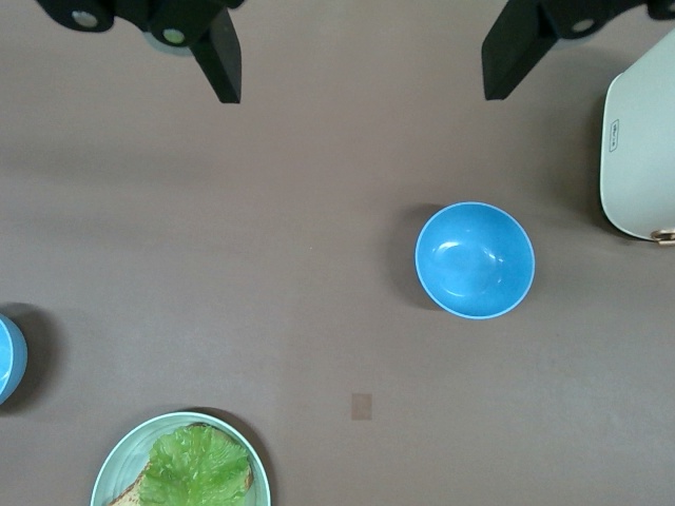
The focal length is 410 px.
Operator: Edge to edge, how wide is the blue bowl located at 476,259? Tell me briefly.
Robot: Looks like 13.4 cm.
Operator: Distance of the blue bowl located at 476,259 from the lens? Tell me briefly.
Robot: About 50.7 cm.
